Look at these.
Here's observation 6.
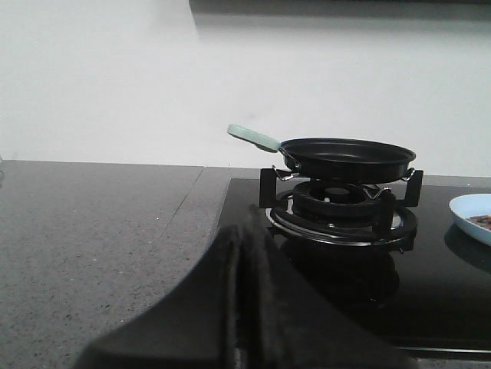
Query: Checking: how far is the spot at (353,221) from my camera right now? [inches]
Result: Close to 16.8 inches.
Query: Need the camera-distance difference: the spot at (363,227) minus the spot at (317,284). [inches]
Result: Around 3.7 inches deeper.
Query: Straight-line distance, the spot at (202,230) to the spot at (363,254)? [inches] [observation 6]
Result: About 7.2 inches, straight-line.
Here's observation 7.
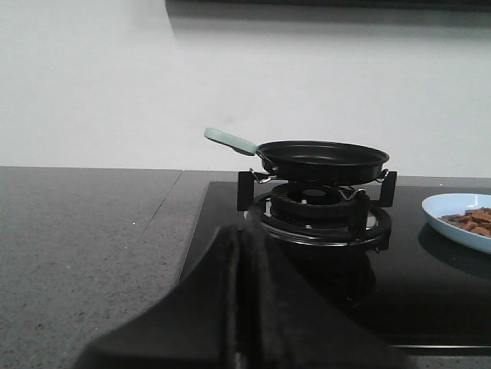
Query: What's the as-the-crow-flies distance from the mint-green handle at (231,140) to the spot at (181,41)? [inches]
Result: About 14.7 inches.
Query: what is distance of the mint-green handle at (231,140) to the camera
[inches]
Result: Roughly 15.2 inches.
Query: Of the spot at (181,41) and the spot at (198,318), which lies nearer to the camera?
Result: the spot at (198,318)
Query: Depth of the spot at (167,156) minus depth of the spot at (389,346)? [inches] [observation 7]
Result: The spot at (167,156) sits 27.1 inches further back.
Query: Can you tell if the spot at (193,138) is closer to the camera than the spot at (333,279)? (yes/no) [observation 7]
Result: No
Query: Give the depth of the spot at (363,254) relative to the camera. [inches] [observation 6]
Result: Maybe 15.2 inches.
